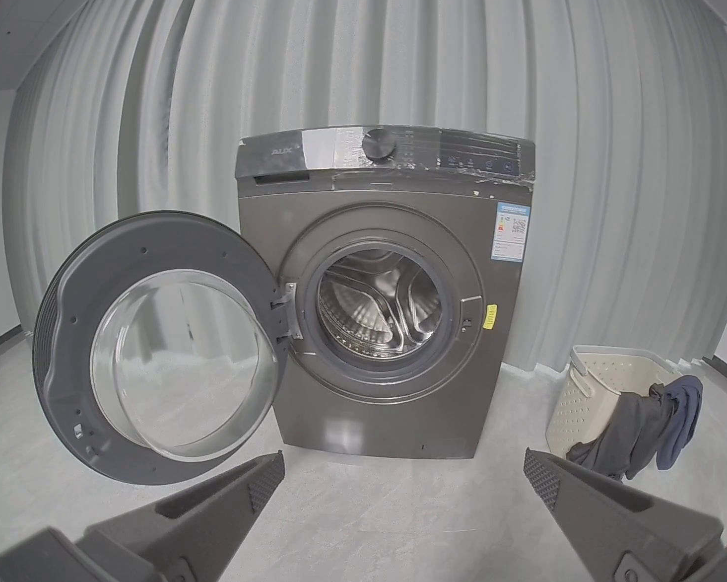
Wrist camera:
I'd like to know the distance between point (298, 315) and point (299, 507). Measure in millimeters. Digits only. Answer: 499
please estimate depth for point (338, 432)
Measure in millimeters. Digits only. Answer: 656
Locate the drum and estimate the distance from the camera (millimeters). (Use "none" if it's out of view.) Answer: (380, 305), 592 millimeters
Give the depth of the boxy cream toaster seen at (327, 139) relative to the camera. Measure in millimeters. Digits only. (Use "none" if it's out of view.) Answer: none
